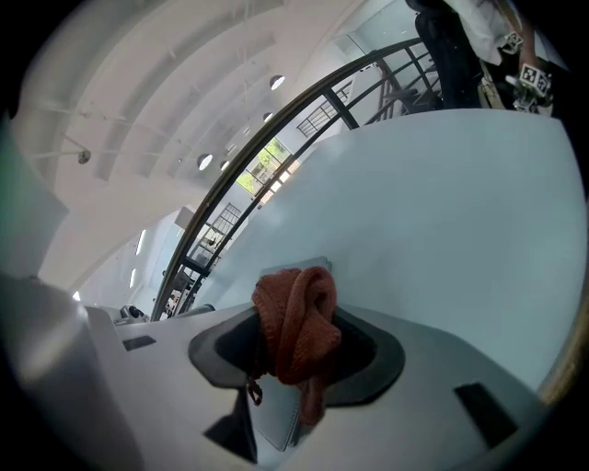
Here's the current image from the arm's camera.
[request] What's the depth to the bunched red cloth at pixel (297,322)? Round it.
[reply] 7 centimeters
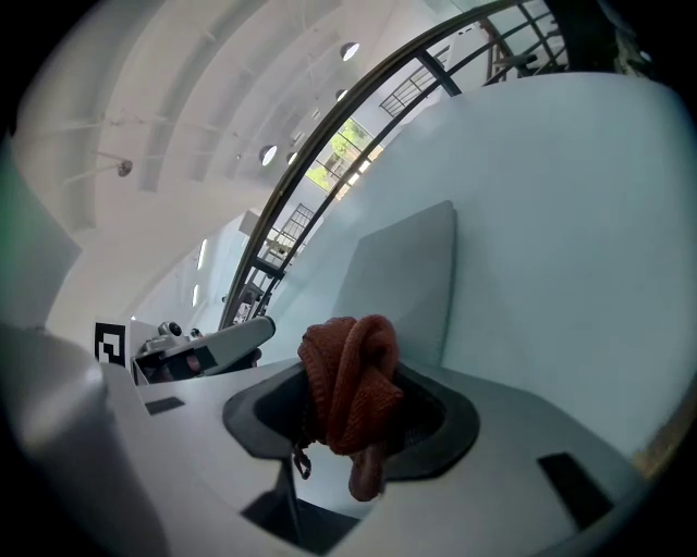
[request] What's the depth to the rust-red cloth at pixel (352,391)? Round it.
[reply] 7 centimeters
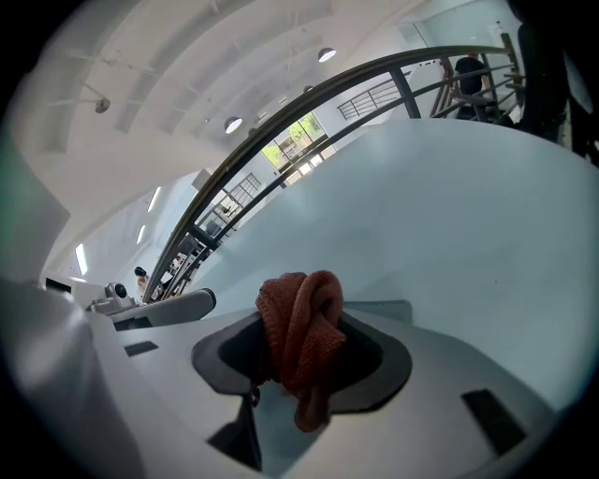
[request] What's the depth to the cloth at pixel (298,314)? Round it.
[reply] 7 centimeters
